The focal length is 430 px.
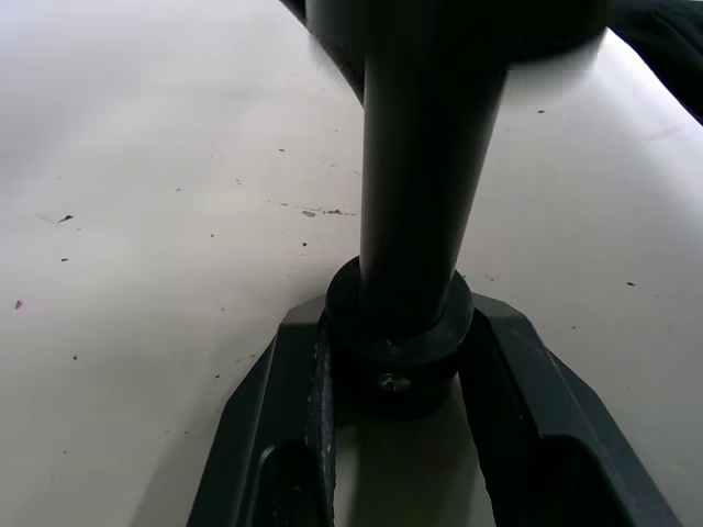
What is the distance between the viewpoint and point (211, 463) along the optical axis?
0.059 m

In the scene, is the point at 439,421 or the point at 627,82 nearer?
the point at 439,421

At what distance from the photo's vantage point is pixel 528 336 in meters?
0.071

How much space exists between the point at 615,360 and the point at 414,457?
5.2 cm

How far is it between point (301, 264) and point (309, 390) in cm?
6.0

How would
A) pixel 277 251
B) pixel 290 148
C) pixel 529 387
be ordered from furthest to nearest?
pixel 290 148 > pixel 277 251 > pixel 529 387

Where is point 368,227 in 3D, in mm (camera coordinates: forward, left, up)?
(65, -2, 5)

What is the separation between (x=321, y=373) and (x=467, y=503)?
0.131 ft

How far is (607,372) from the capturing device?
0.096 m

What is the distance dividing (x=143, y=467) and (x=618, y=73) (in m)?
0.266

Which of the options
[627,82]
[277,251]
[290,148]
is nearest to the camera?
[277,251]

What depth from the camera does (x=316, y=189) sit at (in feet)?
0.468

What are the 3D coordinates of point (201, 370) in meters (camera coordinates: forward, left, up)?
(0.097, 0.033, -0.024)

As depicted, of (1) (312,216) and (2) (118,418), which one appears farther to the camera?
(1) (312,216)

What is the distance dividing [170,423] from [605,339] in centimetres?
10.0

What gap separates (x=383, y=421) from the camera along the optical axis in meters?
0.088

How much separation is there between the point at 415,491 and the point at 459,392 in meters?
0.021

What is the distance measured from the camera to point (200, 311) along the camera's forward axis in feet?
0.353

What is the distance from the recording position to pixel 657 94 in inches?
8.14

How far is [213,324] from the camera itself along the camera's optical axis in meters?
0.105

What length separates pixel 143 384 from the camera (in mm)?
94

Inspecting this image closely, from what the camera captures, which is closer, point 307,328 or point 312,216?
point 307,328

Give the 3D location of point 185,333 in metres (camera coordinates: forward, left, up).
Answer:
(0.103, 0.040, -0.016)
